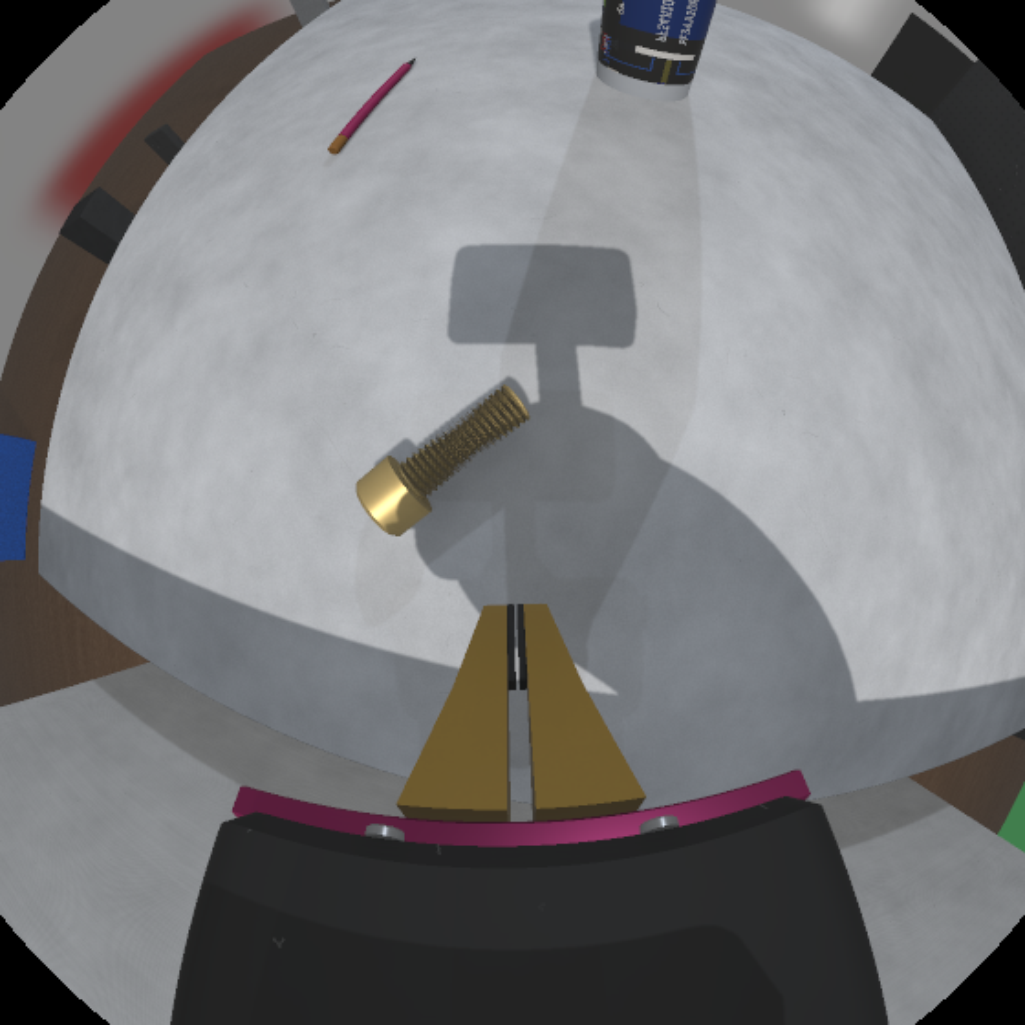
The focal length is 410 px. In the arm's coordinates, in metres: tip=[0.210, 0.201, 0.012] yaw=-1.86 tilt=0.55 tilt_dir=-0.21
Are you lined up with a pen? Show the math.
Pen: at (368, 108)
Going straight down, the gripper lands at: (521, 581)
Error right in the picture ≈ -0.089 m
Error up in the picture ≈ 0.294 m
Picture right, in the arm's axes = (cos(yaw), sin(yaw)) = (cos(-1.86), sin(-1.86)) = (-0.285, -0.958)
Picture up, in the arm's axes = (-sin(yaw), cos(yaw)) = (0.958, -0.285)
Move = error right × picture right + error up × picture up = -0.089 × (-0.285, -0.958) + 0.294 × (0.958, -0.285) = (0.307, 0.001) m
New position = tip + move = (0.210, 0.201) + (0.307, 0.001) = (0.517, 0.202) m
Length of the move = √(0.307² + 0.001²) = 0.307 m
Lined up (within 0.02 m)? 0.307 ≥ 0.02, so no
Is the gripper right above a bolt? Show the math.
Bolt: at (425, 471)
Going straight down, the gripper lands at: (521, 581)
Error right in the picture ≈ -0.030 m
Error up in the picture ≈ 0.039 m
Picture right, in the arm's axes = (cos(yaw), sin(yaw)) = (cos(-1.86), sin(-1.86)) = (-0.285, -0.958)
Picture up, in the arm's axes = (-sin(yaw), cos(yaw)) = (0.958, -0.285)
Move = error right × picture right + error up × picture up = -0.030 × (-0.285, -0.958) + 0.039 × (0.958, -0.285) = (0.046, 0.018) m
New position = tip + move = (0.210, 0.201) + (0.046, 0.018) = (0.256, 0.219) m
Length of the move = √(0.046² + 0.018²) = 0.049 m
Lined up (within 0.02 m)? 0.049 ≥ 0.02, so no
